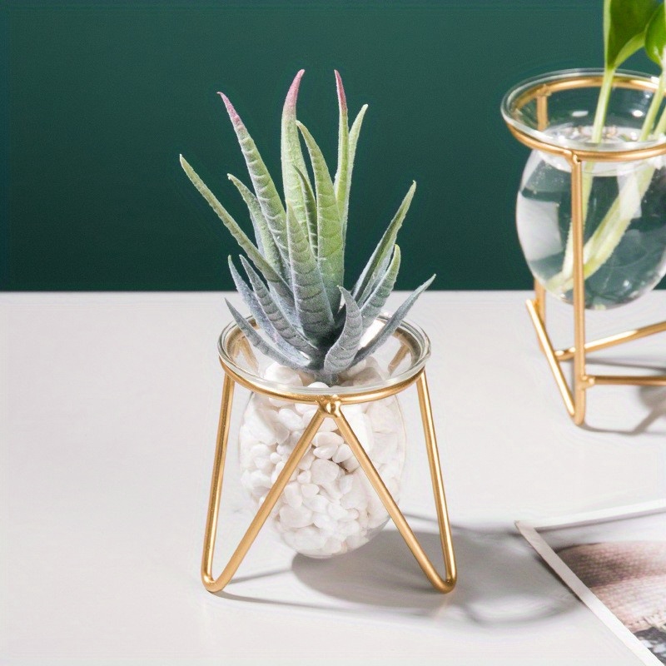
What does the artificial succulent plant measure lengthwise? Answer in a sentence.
In the real world, the longest dimension of the artificial succulent plant is about 0.113 metres.

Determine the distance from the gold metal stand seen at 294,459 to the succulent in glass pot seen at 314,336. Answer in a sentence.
The distance of the gold metal stand seen at 294,459 from the succulent in glass pot seen at 314,336 is about 0.047 metres.

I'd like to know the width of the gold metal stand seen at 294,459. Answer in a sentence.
To fit around the gold metal stand seen at 294,459, the fingers should spread 0.086 metres.

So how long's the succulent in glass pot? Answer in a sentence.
The true length of the succulent in glass pot, not its pixel size, is 0.179 metres.

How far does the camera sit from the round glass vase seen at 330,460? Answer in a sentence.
Measured from the camera, the round glass vase seen at 330,460 is 0.596 metres away.

